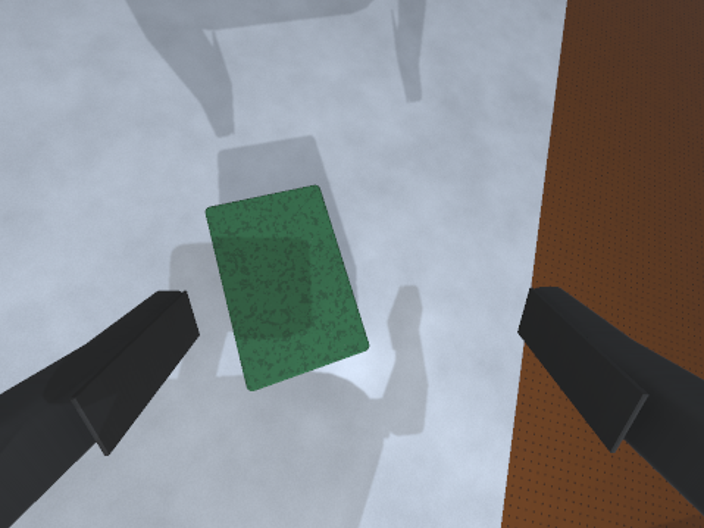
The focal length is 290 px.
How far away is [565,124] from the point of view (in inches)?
58.84

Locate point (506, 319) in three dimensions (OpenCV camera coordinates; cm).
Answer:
(10.0, 3.6, 18.7)

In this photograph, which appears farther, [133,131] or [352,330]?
[133,131]

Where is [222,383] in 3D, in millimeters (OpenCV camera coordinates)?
(-68, 63, 154)

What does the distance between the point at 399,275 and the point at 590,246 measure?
63.18 inches

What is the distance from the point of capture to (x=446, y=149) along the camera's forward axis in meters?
0.209

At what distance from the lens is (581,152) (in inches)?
57.85

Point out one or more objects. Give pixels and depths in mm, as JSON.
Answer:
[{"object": "sponge", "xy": [284, 286], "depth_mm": 143}]

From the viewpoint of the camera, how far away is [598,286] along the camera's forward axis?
1.308m

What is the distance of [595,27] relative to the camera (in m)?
1.706

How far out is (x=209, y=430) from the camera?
149mm

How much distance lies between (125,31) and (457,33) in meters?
0.242

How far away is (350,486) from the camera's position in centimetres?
15.3

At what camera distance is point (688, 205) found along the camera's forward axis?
4.937ft

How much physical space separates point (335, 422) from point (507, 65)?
0.297m

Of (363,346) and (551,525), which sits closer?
(363,346)

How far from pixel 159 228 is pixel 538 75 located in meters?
0.309
